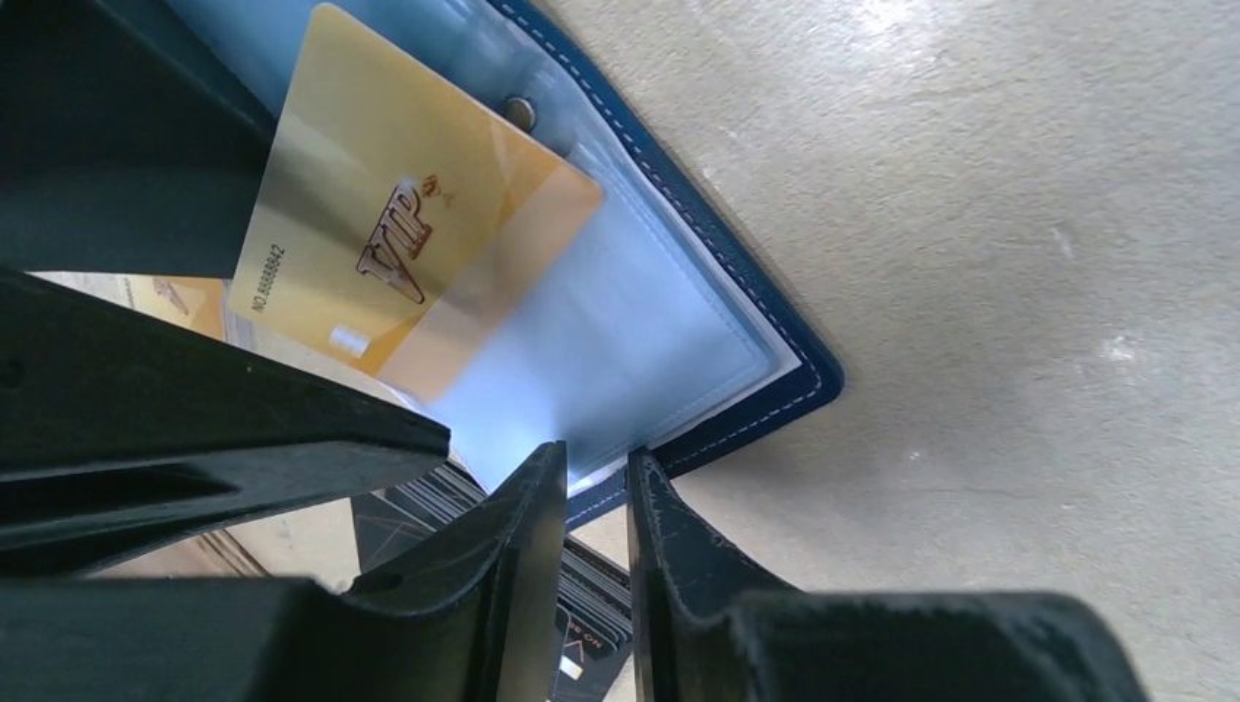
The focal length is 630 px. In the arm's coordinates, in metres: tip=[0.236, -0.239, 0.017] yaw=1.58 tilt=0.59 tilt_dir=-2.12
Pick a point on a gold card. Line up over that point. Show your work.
Gold card: pixel (420, 211)
Going straight down, the gripper lands at: (599, 455)
Error right in the picture ≈ -0.034 m
Error up in the picture ≈ 0.057 m
Picture right, in the arm's axes = (cos(yaw), sin(yaw)) = (cos(1.58), sin(1.58)) = (-0.009, 1.000)
Picture up, in the arm's axes = (-sin(yaw), cos(yaw)) = (-1.000, -0.009)
Move = error right · picture right + error up · picture up = -0.034 · (-0.009, 1.000) + 0.057 · (-1.000, -0.009) = (-0.057, -0.035) m
Target = tip + move = (0.236, -0.239) + (-0.057, -0.035) = (0.179, -0.274) m
Distance to move = √((-0.057)² + (-0.035)²) = 0.067 m
Lined up before the move (within 0.02 m)? 0.067 ≥ 0.02, so no
